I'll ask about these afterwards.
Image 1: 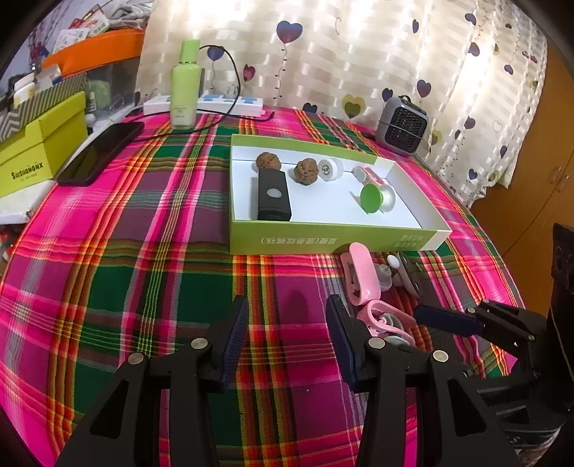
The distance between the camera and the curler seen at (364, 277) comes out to 14.8 cm.
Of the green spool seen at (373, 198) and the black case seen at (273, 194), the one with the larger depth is the green spool.
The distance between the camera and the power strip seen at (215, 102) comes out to 34.4 cm.
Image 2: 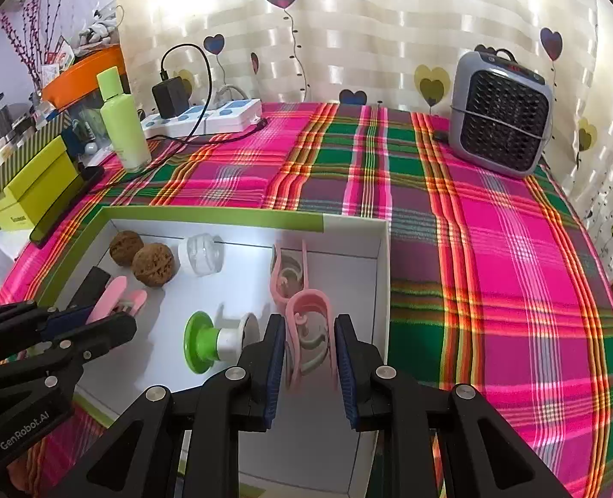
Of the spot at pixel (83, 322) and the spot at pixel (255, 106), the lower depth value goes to the spot at pixel (83, 322).
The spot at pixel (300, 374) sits 11.4 cm from the camera.
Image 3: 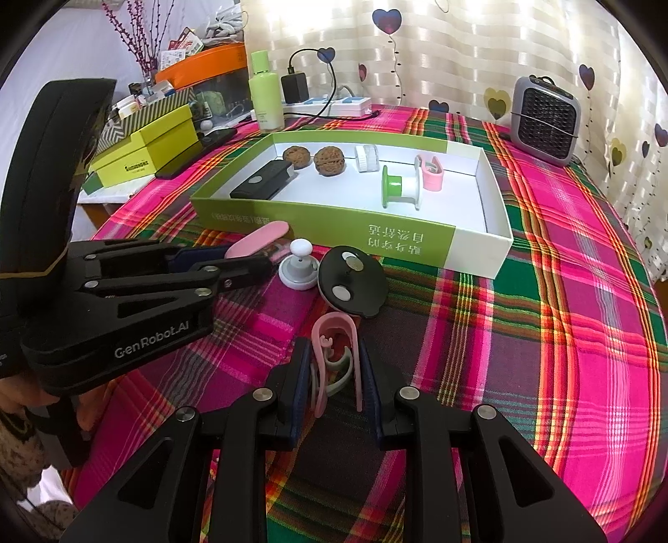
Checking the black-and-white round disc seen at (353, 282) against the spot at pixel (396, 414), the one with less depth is the spot at pixel (396, 414).
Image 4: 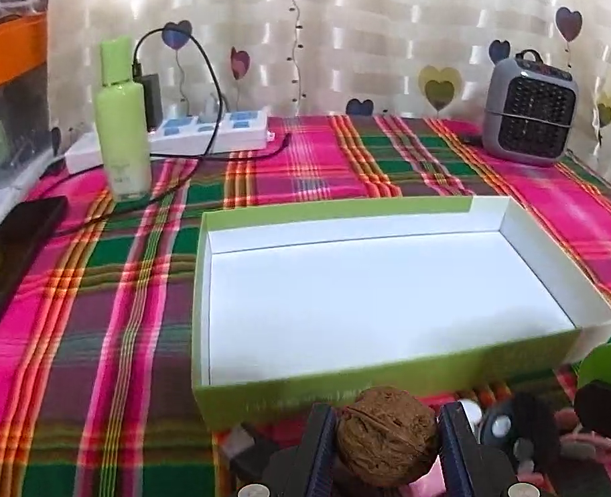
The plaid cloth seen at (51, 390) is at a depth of 19.9 cm.
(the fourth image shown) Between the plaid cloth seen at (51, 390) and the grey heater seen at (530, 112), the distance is 52.2 cm.
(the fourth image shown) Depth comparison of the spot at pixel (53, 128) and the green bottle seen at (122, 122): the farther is the spot at pixel (53, 128).
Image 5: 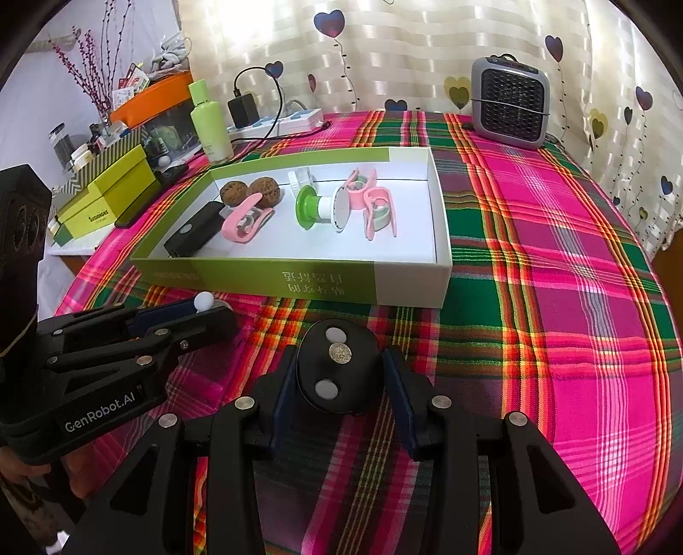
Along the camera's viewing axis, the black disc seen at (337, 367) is 10.7 cm out.
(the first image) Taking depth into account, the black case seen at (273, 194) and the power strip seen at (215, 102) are 30.7 cm apart.
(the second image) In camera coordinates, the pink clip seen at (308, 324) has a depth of 12.7 cm.
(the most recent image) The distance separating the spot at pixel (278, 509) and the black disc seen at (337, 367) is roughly 7.5 cm.
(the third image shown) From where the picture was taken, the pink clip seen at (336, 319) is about 12.1 cm away.
